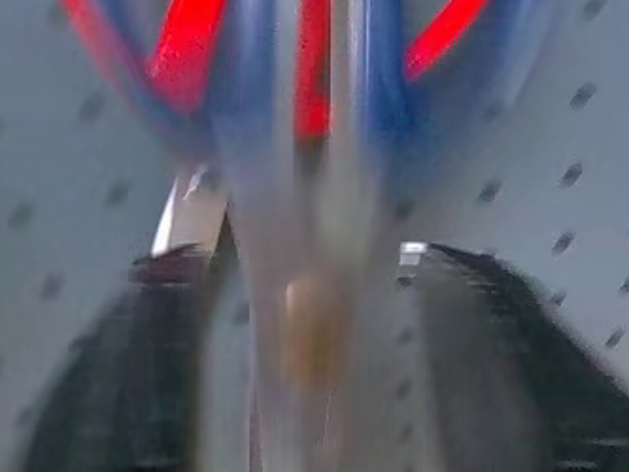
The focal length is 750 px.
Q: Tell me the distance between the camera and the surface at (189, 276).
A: It's about 9 cm away.
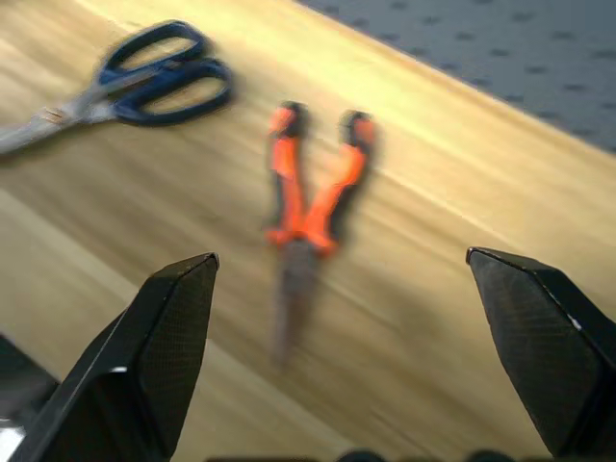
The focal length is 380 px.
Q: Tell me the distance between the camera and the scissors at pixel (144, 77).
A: It's about 22 cm away.
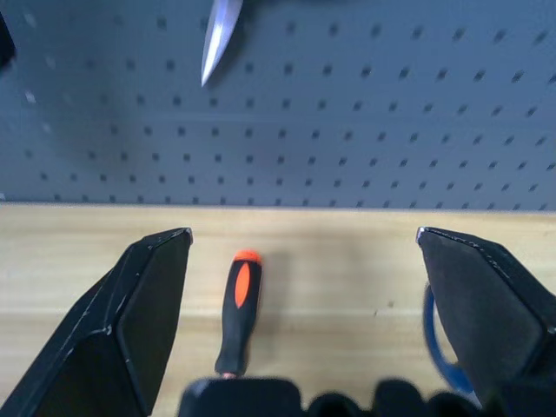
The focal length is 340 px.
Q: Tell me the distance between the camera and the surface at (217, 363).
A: It's about 22 cm away.
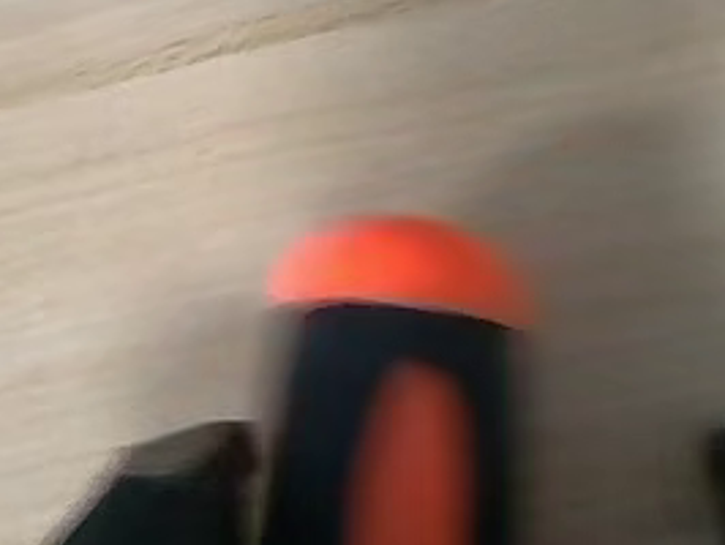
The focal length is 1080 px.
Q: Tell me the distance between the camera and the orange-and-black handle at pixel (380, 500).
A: It's about 9 cm away.
